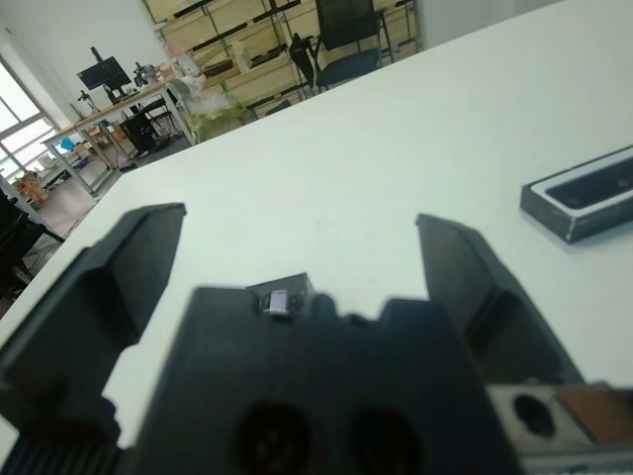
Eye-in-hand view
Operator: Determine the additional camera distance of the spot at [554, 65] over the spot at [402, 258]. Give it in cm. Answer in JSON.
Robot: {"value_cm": 15.5}
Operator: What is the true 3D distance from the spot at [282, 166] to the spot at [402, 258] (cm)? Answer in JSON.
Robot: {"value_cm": 28.4}
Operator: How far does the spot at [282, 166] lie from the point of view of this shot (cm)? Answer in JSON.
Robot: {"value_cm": 46.2}
